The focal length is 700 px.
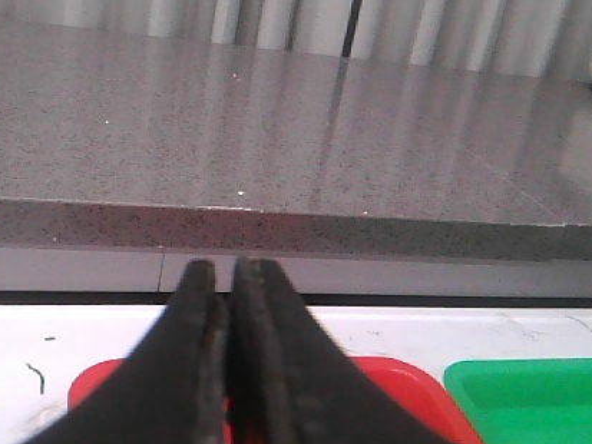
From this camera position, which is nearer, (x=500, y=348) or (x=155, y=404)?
(x=155, y=404)

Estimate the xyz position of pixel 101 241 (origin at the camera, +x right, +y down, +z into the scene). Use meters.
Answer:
(-0.159, 0.016, 0.569)

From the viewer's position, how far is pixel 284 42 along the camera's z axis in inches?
49.25

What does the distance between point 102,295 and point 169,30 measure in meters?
0.70

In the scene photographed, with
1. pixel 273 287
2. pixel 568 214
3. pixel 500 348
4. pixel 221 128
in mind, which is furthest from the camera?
pixel 221 128

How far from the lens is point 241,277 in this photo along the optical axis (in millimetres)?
116

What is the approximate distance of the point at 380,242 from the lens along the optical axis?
0.64m

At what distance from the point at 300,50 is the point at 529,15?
0.46 m

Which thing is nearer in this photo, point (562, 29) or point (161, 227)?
point (161, 227)

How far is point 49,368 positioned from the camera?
1.685 ft

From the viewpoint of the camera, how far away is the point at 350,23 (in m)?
1.28

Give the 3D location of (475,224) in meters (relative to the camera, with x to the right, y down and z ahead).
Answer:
(0.162, 0.001, 0.660)

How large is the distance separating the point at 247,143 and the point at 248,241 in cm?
17.0

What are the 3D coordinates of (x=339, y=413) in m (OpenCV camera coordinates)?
(0.004, 0.020, 0.076)

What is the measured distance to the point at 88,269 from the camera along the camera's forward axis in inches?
22.90

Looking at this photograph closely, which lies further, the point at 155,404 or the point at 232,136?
the point at 232,136

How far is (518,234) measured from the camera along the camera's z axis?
678 mm

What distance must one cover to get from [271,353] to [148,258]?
1.694 feet

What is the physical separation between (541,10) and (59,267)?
3.705ft

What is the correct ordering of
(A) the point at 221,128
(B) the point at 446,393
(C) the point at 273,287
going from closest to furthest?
1. (C) the point at 273,287
2. (B) the point at 446,393
3. (A) the point at 221,128

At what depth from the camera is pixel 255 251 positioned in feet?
2.02

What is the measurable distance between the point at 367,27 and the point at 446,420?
0.92m

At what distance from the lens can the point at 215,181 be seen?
63.5 centimetres
